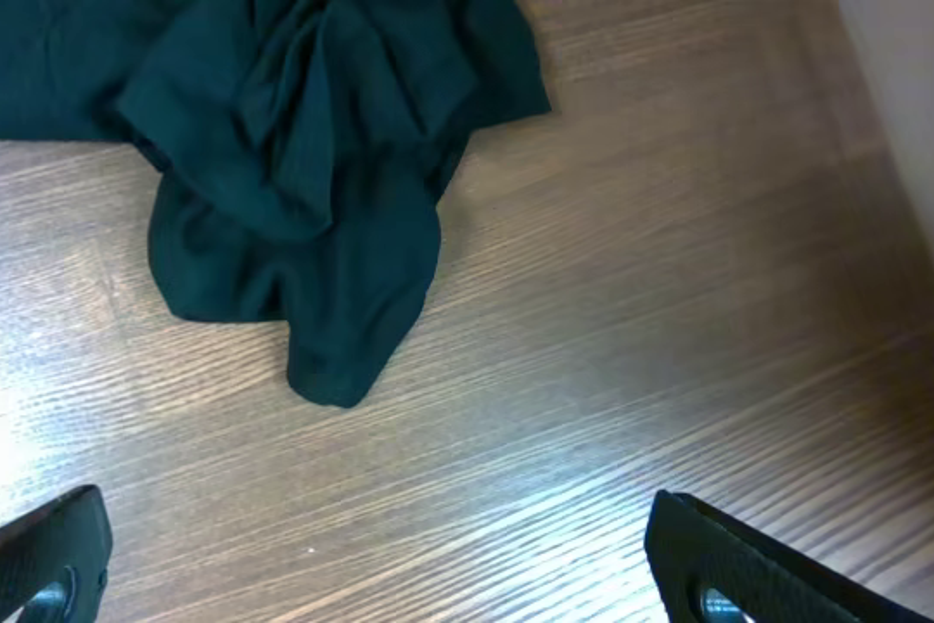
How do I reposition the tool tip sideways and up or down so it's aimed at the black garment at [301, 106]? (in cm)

4.1 cm left; 5.0 cm up

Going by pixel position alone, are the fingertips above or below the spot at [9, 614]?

above

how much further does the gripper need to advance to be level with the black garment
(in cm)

approximately 19.2 cm

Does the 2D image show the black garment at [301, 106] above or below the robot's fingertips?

above

